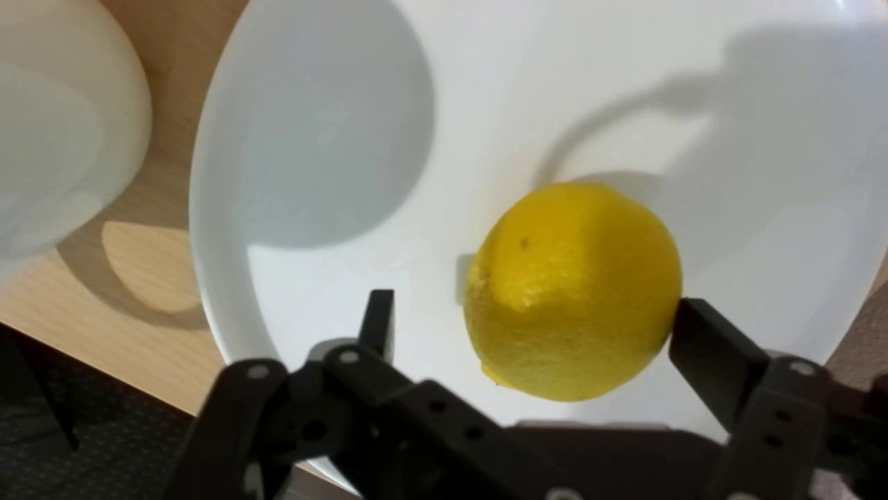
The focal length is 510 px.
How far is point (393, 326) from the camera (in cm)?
13.9
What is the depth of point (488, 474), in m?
0.073
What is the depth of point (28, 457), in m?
0.983
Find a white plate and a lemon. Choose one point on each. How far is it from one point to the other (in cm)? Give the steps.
White plate: at (399, 110), depth ≈ 17.2 cm
Lemon: at (574, 283), depth ≈ 14.7 cm
Gap in the image plane ≈ 7.8 cm
Depth gap = 17.2 - 14.7 = 2.5 cm
Straight-line distance = √(gap in the image plane² + depth gap²) = √(7.8² + 2.5²) = 8.2 cm
